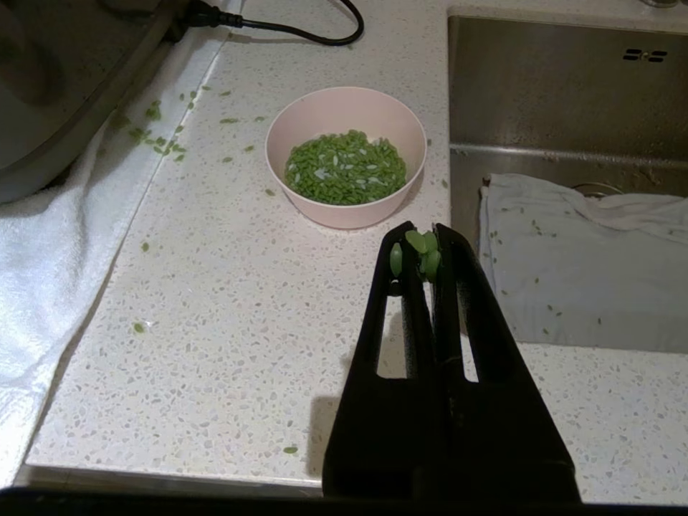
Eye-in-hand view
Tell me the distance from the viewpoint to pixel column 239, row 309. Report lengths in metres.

0.319m

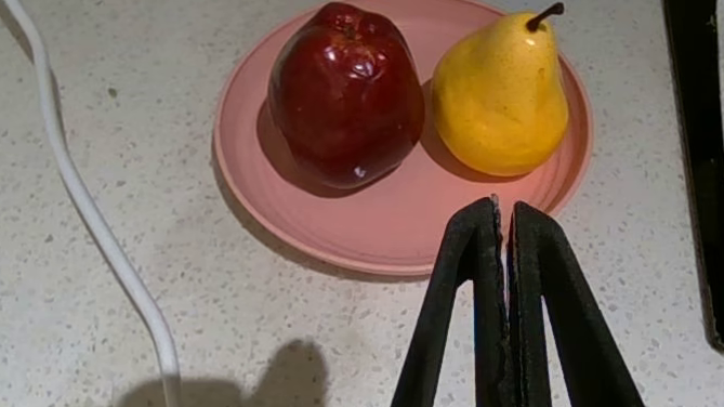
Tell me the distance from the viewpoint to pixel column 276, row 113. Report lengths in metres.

0.341m

